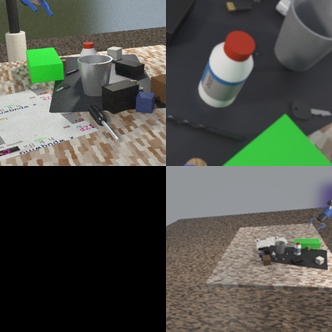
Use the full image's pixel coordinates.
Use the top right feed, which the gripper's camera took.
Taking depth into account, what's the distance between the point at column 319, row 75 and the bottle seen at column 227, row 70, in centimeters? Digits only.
18.5
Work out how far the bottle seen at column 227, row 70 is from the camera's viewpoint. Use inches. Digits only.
13.4
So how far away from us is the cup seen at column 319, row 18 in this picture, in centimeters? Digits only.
46.5
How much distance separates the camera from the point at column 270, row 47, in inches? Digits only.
18.7
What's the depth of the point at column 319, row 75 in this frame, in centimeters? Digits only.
47.9
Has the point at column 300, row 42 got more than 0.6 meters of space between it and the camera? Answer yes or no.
no
